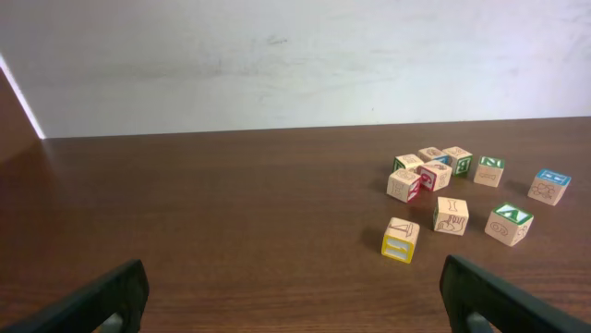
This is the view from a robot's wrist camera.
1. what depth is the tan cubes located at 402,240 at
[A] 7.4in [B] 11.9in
B
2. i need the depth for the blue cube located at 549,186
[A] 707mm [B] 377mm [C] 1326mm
B
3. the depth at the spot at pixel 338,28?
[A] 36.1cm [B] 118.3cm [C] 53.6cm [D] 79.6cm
C
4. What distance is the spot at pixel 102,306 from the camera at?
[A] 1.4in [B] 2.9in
B
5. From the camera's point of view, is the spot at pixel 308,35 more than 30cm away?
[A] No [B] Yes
B
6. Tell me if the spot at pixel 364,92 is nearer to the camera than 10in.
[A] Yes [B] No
B
